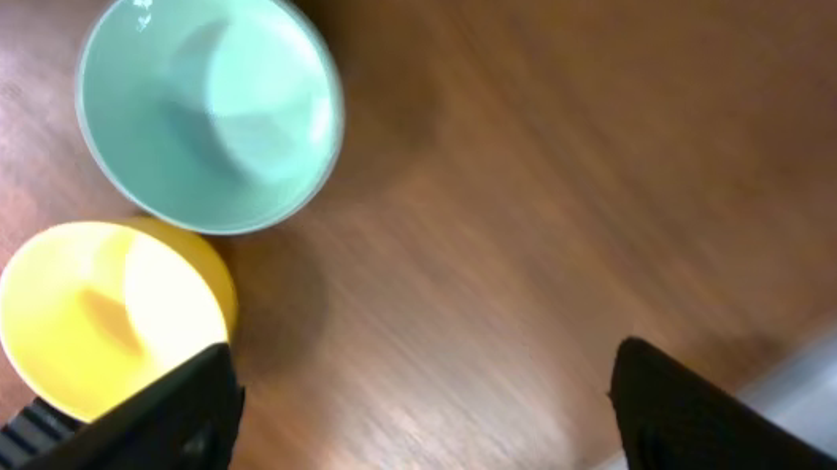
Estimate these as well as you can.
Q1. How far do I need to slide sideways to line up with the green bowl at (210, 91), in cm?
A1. I'd say 12.1 centimeters left.

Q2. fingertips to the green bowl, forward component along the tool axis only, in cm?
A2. 20.4 centimeters from the fingertips.

